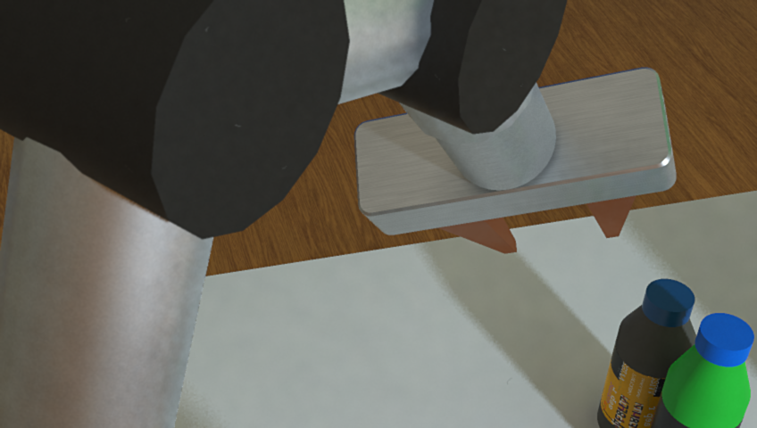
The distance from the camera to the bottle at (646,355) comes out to 688 millimeters.
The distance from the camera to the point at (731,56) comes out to 2955 millimeters.
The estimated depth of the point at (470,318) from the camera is 830 millimeters.
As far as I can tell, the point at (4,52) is 255 millimeters from the camera.
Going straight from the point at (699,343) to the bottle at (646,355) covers 66 millimeters.
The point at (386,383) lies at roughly 776 millimeters from the camera.
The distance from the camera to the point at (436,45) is 338 millimeters.
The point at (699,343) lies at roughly 625 millimeters from the camera.
